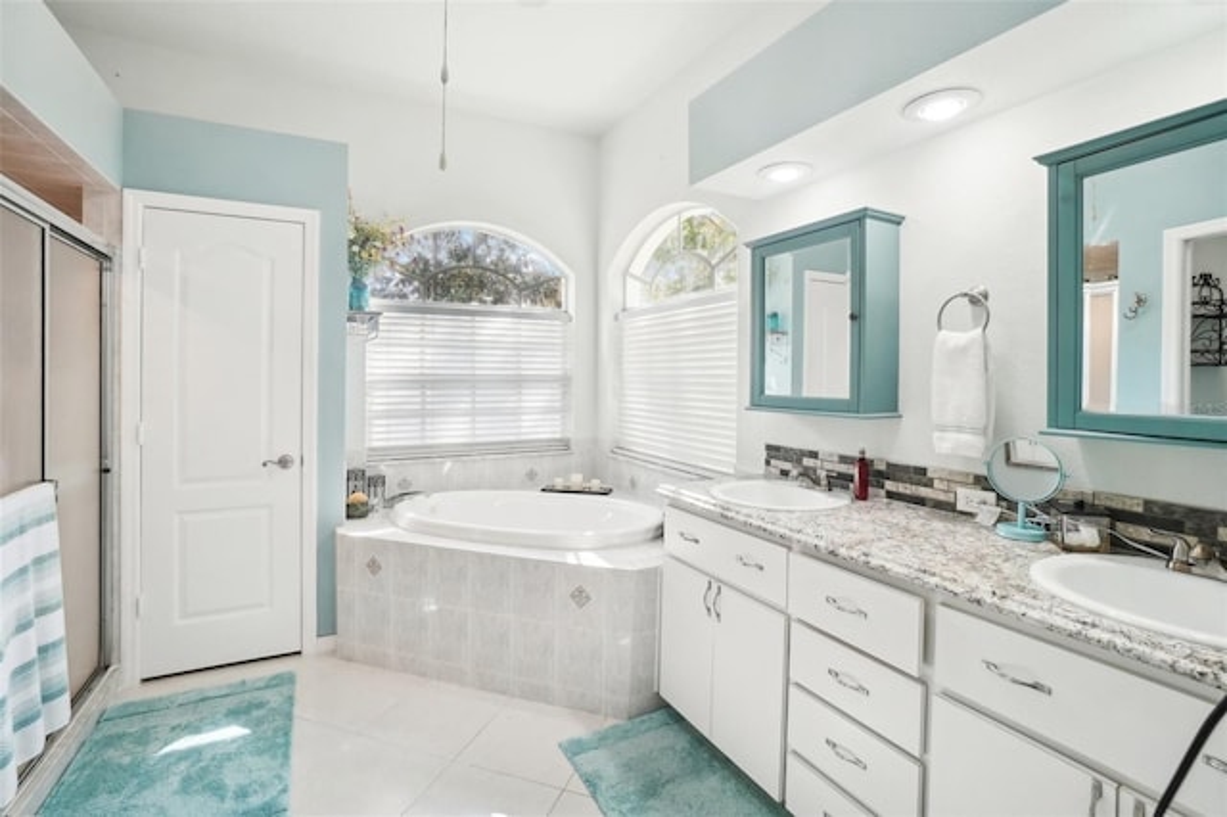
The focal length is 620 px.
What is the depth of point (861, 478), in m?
2.295
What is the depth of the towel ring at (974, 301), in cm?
196.3
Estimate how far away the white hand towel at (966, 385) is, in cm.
190.0
